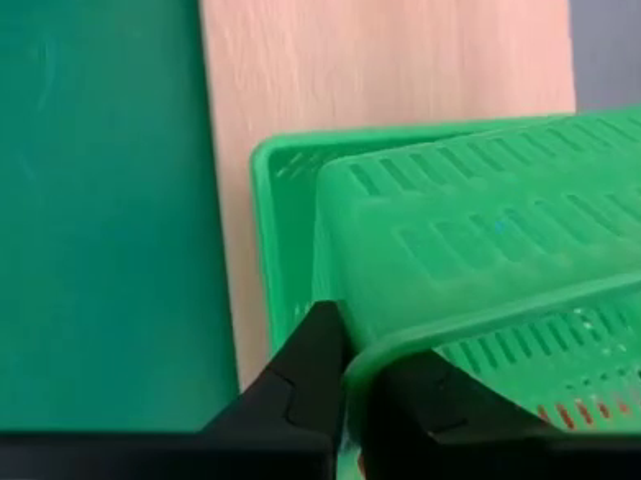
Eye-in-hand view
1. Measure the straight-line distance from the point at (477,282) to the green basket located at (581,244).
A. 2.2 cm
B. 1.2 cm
A. 2.2 cm
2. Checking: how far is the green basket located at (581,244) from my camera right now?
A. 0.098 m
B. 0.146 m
A. 0.098 m
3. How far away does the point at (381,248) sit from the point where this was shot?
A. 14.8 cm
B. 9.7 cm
B. 9.7 cm
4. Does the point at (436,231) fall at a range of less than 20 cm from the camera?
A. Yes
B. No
A. Yes
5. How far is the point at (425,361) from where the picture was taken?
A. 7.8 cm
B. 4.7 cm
A. 7.8 cm
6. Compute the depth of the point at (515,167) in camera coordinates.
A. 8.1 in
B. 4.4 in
B. 4.4 in
